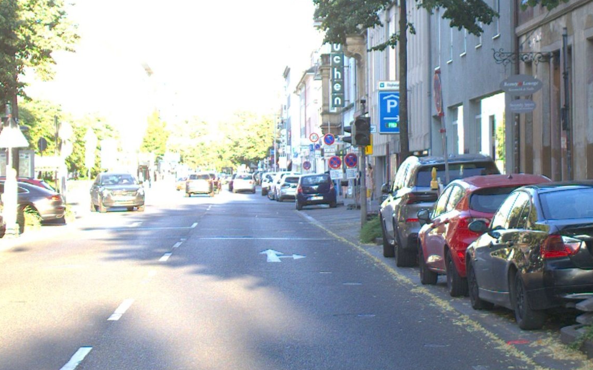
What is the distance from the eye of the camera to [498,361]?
15.1 m

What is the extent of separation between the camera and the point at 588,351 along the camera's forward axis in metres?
14.8

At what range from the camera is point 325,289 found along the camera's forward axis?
77.9ft

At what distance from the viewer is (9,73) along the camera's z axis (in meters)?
61.2

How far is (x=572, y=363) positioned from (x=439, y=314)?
5.31m

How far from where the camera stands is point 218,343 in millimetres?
16208

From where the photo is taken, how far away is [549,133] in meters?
41.7

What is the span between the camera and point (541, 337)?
1674 centimetres

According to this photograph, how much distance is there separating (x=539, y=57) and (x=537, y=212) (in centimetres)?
1961

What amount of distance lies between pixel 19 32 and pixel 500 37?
13431 mm

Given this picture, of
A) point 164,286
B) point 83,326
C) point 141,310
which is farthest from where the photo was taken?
point 164,286

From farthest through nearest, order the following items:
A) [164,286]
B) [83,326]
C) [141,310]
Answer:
[164,286]
[141,310]
[83,326]

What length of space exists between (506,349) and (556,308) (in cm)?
113

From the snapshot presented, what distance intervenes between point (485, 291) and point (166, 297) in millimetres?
4068

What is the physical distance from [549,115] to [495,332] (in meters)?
22.9

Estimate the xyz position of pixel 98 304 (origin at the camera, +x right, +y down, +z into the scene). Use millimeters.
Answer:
(-2295, 1380, 20755)

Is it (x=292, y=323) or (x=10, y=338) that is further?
(x=292, y=323)

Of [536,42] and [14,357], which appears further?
[536,42]

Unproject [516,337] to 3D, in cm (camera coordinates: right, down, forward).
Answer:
(207, 143, 1691)

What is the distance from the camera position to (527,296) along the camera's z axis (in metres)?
17.7

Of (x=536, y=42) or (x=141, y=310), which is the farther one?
(x=536, y=42)

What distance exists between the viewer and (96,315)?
760 inches

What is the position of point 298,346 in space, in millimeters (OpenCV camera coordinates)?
(17, 1453, 16195)
